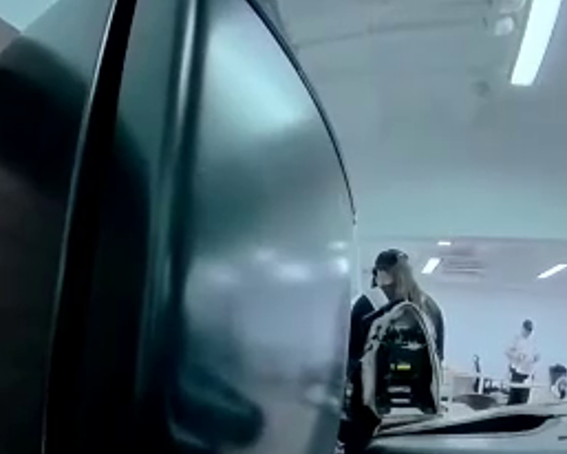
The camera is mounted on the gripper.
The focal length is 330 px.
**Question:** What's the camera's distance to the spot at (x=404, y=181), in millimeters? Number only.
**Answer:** 3263

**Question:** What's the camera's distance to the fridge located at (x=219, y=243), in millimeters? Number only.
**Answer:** 104

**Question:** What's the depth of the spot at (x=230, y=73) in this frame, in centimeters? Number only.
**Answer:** 12.1

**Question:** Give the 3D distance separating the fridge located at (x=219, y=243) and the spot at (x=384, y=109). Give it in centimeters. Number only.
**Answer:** 321.4

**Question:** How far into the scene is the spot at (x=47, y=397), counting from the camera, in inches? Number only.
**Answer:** 2.8

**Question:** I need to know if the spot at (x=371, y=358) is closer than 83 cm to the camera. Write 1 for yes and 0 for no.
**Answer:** 0

